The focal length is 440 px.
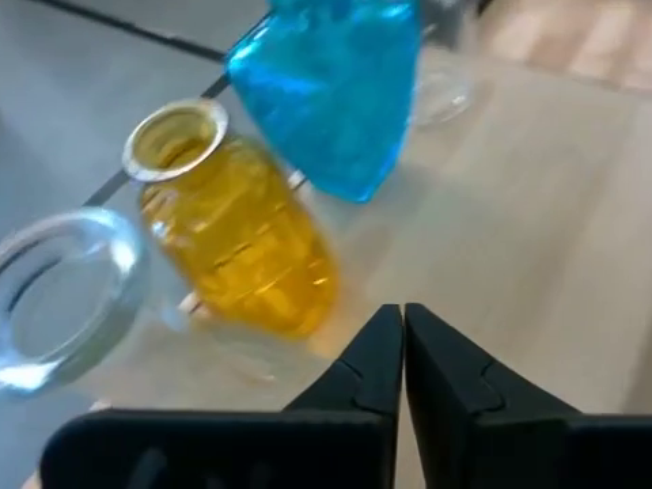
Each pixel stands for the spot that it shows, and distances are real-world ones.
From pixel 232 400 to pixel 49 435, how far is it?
1.275m

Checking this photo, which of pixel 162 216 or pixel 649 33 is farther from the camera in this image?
pixel 649 33

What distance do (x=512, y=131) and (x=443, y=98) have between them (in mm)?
50

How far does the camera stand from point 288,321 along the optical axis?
0.205 metres

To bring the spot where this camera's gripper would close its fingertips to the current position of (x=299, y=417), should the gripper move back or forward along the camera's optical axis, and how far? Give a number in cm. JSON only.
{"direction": "back", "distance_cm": 7.3}

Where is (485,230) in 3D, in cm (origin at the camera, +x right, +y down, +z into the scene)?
(8.5, -0.8, 22.6)

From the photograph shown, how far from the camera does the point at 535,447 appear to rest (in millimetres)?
41

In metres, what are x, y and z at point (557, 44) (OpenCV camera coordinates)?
(0.196, -0.170, 0.354)

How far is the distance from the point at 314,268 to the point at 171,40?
90.31 inches

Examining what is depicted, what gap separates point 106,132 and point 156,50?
529 mm

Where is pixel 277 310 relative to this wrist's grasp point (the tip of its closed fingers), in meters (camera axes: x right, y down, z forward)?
(-0.041, 0.009, 0.089)

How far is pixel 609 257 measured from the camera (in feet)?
0.667

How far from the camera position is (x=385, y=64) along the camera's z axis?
19.2 cm

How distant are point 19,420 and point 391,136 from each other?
56.05 inches

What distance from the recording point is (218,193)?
0.153m

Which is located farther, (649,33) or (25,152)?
(25,152)

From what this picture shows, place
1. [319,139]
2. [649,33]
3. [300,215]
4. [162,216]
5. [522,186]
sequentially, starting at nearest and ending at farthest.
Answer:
1. [162,216]
2. [300,215]
3. [319,139]
4. [522,186]
5. [649,33]

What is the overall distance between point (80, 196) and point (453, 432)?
1.867 metres

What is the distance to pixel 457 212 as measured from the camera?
23.6 cm

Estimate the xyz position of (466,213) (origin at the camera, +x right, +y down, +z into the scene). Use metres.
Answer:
(0.077, -0.017, 0.234)

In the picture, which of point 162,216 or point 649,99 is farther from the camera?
point 649,99

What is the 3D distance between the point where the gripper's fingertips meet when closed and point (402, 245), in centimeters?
12.8

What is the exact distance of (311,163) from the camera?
22.7 centimetres

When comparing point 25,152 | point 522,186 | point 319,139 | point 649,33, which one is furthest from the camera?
point 25,152

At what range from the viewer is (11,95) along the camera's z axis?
2.173m

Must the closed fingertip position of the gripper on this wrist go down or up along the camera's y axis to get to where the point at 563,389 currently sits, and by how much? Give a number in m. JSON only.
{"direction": "down", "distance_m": 0.042}

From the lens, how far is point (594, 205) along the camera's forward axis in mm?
219
